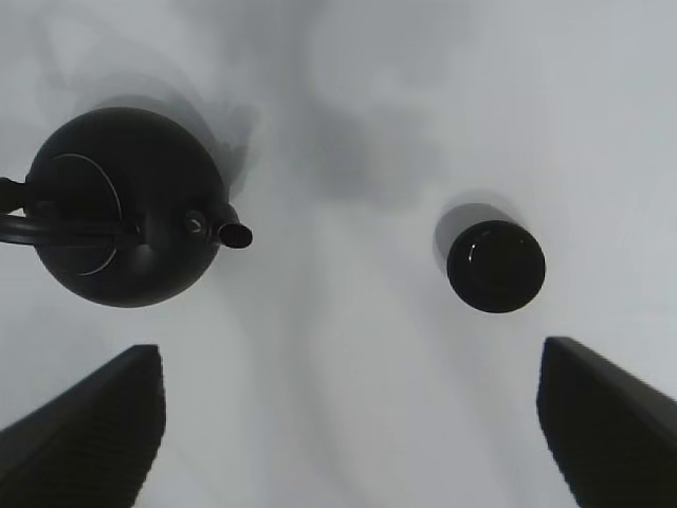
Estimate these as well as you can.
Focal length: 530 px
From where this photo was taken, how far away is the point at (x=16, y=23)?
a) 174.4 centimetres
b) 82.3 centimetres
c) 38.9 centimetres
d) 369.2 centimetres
c
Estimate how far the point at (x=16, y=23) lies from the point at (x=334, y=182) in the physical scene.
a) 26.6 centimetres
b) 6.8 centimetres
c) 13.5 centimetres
a
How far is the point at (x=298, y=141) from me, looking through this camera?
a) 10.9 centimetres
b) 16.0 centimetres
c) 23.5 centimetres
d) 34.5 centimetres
d
